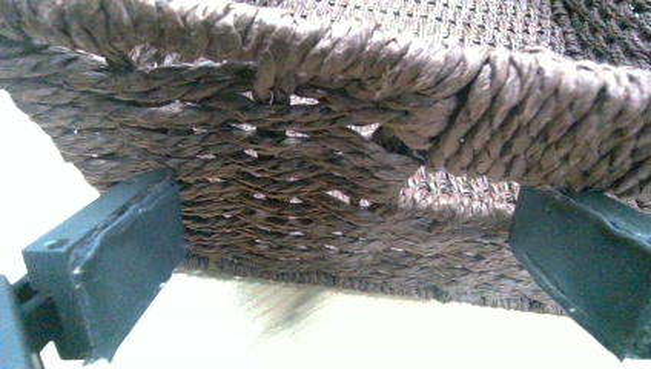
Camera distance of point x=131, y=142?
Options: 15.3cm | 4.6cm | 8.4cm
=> 8.4cm
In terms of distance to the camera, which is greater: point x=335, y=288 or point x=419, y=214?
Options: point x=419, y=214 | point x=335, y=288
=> point x=335, y=288
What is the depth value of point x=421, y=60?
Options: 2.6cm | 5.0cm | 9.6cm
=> 5.0cm
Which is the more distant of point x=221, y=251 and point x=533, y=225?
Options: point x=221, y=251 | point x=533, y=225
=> point x=221, y=251
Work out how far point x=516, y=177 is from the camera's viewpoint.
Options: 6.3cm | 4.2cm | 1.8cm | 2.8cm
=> 6.3cm
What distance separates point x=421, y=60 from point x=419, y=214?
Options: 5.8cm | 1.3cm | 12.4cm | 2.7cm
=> 5.8cm
